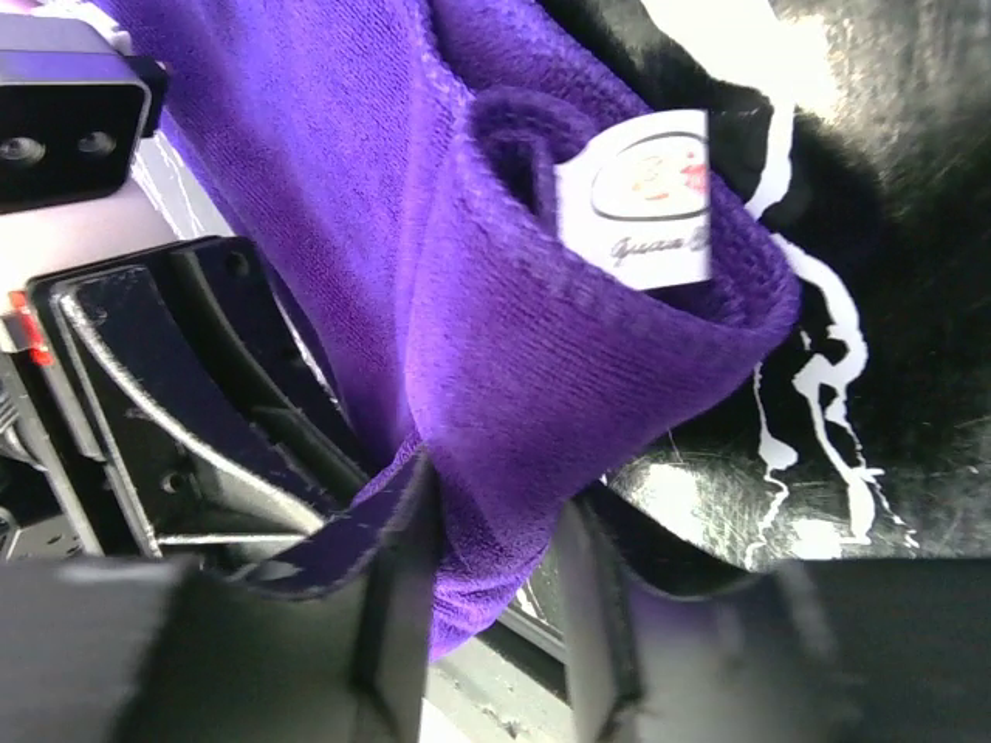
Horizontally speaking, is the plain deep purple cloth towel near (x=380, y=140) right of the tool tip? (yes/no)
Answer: No
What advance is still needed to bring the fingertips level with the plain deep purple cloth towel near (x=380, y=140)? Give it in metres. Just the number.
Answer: 0.055
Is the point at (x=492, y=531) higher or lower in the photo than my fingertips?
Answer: Lower
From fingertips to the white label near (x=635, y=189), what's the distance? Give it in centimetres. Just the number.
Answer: 7.9
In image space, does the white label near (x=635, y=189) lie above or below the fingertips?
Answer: Above
